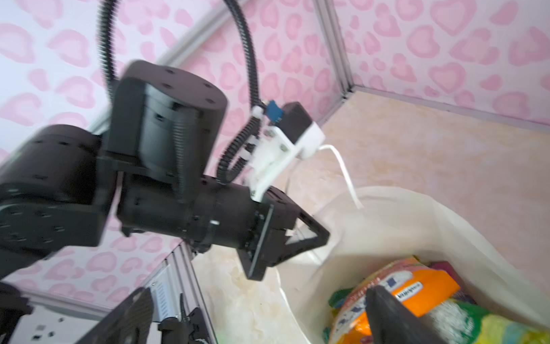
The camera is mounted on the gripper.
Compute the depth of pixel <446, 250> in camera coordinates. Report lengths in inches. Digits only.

10.7

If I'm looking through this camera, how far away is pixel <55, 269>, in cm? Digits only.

53.1

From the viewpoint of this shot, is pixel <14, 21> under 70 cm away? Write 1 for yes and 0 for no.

1

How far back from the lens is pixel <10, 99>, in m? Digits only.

0.382

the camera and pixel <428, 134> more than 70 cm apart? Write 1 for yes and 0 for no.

0

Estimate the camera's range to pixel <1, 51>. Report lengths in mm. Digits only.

354

